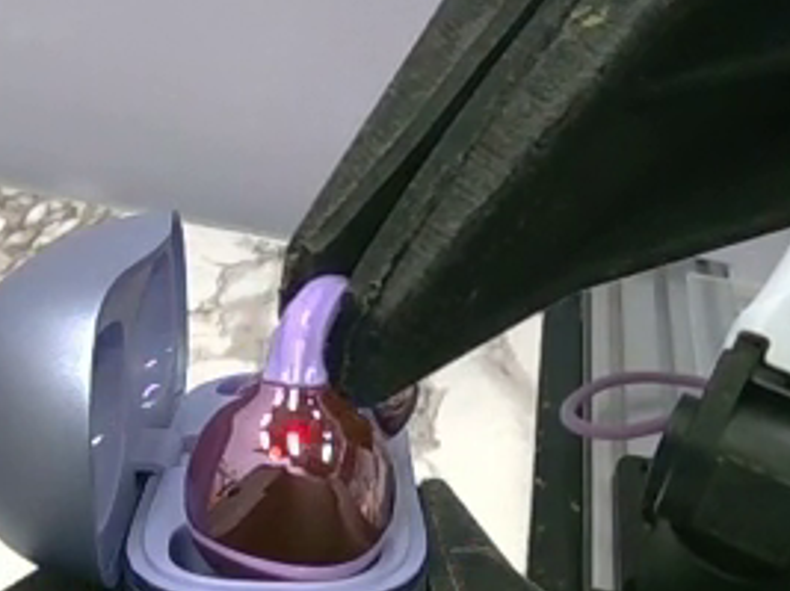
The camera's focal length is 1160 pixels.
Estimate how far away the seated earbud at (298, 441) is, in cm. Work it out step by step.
Actual size: about 2.6 cm
Edge pixels: (275, 576), (327, 279)
Size in pixels = sqrt((327 - 275)^2 + (576 - 279)^2) = 302 px
Distance from the camera = focal length * actual size / size in pixels = 1160 * 2.6 / 302 = 10.0 cm
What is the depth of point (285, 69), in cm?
71.0
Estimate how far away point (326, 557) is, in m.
0.097
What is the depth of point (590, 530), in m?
0.564
